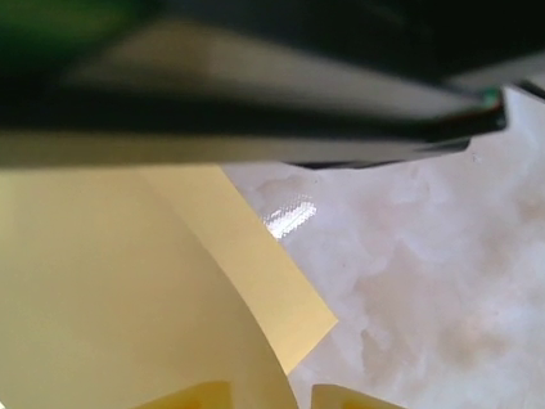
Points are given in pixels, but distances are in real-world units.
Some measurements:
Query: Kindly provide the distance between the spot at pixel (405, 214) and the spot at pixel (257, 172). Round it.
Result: Around 6 centimeters.
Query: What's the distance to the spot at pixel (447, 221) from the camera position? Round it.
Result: Around 20 centimeters.
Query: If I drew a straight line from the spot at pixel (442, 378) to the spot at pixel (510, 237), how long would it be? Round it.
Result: Around 7 centimeters.
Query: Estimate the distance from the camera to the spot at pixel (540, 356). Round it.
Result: Around 21 centimeters.
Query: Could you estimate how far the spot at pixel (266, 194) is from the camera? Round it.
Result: Around 18 centimeters.
